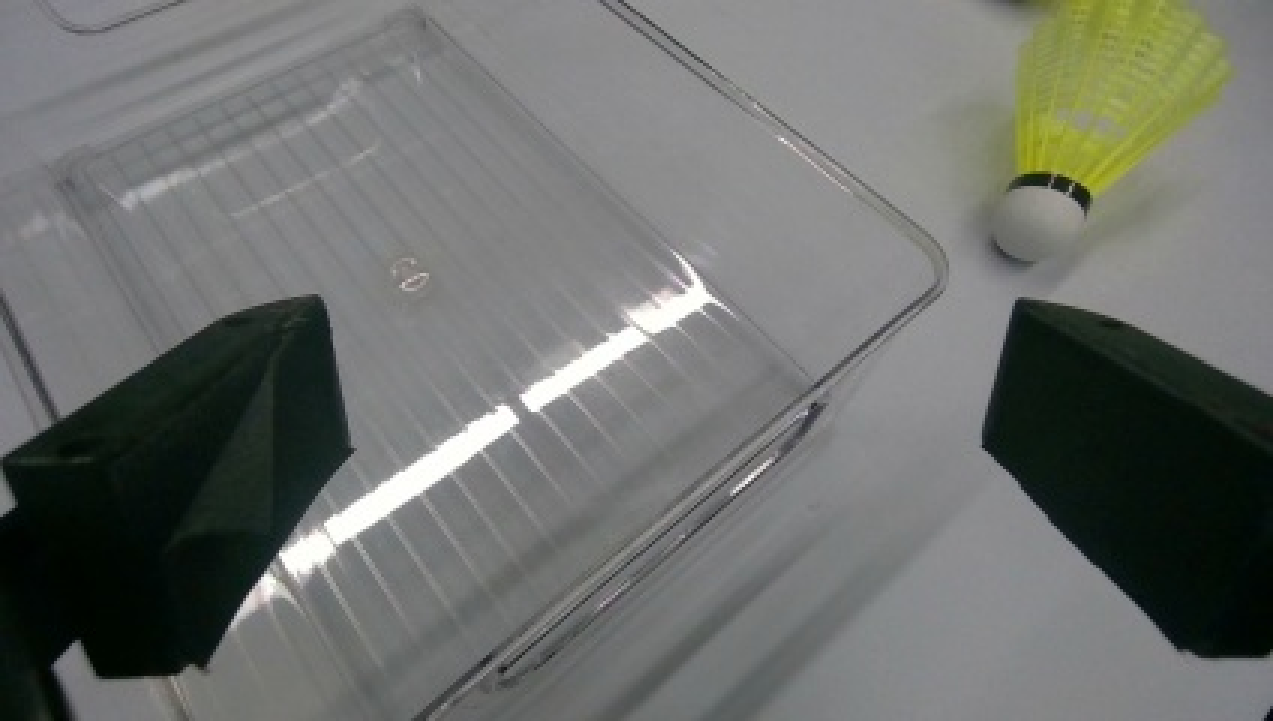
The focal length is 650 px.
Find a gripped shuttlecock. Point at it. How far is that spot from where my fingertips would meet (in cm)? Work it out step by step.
Where the fingertips would meet: at (665, 332), depth ≈ 10.8 cm
Gripped shuttlecock: at (1124, 67), depth ≈ 21.1 cm
Ahead = object depth - fingertip depth = 21.1 - 10.8 = 10.3 cm
Right of the fingertips ≈ 15.4 cm
Down from the fingertips ≈ -9.1 cm
Total distance = sqrt(ahead^2 + right^2 + down^2) = sqrt(10.3^2 + 15.4^2 + (-9.1)^2) = 20.6 cm
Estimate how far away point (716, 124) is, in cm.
25.8
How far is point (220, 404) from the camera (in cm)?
6.3
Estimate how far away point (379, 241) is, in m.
0.227
